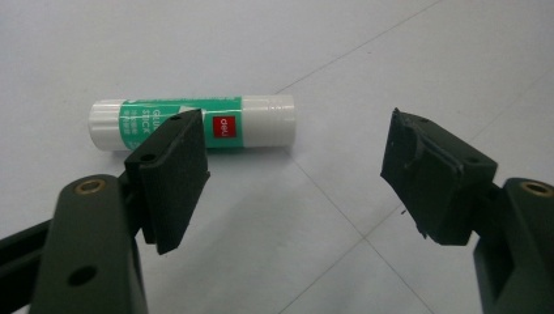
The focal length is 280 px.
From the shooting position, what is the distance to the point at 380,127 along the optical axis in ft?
0.54

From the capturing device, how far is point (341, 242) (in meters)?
0.13

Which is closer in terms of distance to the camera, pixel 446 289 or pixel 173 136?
pixel 173 136

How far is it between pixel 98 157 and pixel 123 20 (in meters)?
0.12

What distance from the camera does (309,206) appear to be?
13.9 centimetres

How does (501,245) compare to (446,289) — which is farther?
(446,289)

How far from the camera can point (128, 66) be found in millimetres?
184

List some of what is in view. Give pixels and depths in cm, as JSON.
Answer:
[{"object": "glue stick", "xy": [226, 122], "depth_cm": 13.5}]

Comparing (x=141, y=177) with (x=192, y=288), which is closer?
(x=141, y=177)

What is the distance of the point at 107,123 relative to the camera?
0.438 ft

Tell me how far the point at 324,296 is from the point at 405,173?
6.3cm

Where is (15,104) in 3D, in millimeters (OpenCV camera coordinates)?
(-154, -31, 165)

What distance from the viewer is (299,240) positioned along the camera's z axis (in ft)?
0.43

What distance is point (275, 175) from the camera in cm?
14.7

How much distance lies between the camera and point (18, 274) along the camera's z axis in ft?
0.20

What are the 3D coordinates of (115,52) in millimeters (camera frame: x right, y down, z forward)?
(-109, -70, 189)

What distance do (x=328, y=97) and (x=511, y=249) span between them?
0.13 m

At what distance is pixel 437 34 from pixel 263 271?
200 millimetres
